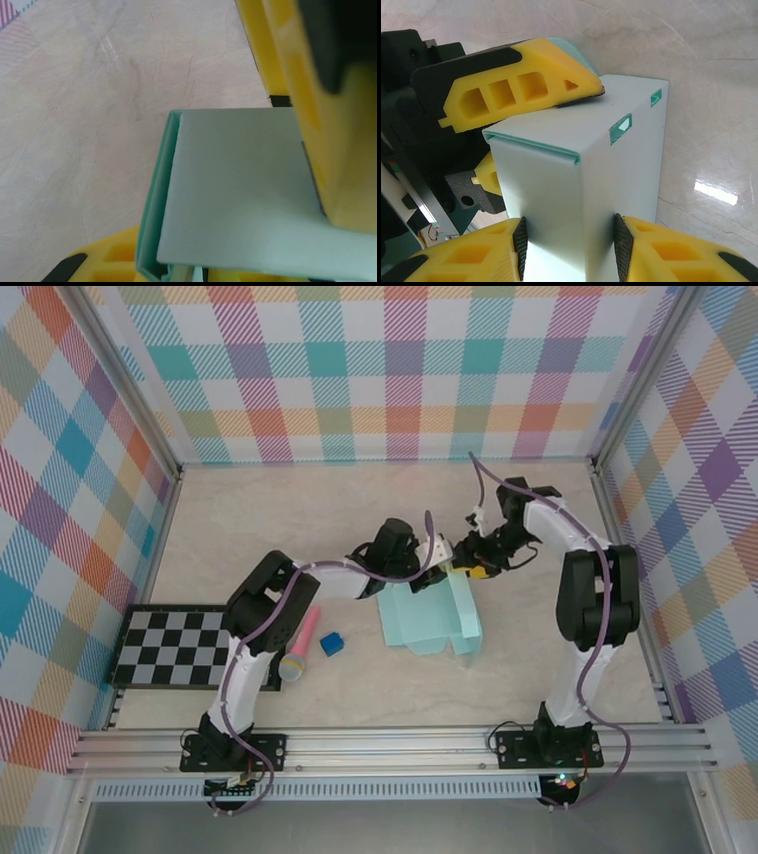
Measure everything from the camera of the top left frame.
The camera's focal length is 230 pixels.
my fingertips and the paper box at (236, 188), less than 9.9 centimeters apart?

yes

